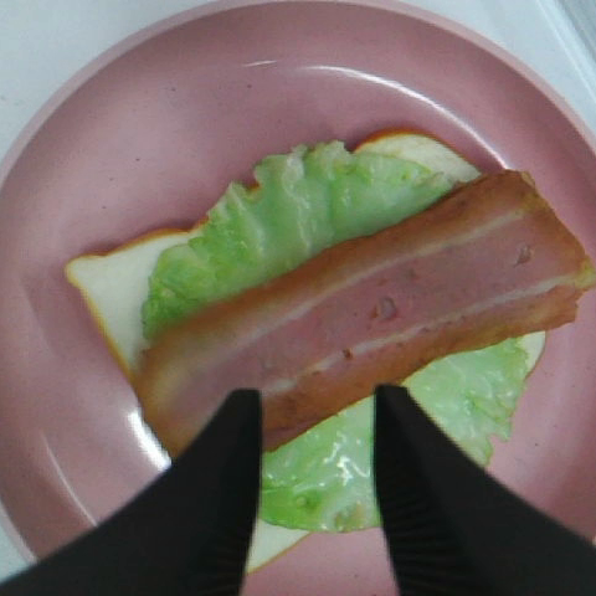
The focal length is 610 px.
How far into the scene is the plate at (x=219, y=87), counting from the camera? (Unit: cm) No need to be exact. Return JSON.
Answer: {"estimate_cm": 20}
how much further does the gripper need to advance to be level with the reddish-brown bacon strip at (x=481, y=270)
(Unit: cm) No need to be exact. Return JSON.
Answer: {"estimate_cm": 7}
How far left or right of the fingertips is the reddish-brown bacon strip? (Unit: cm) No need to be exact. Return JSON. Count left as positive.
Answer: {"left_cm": -5}
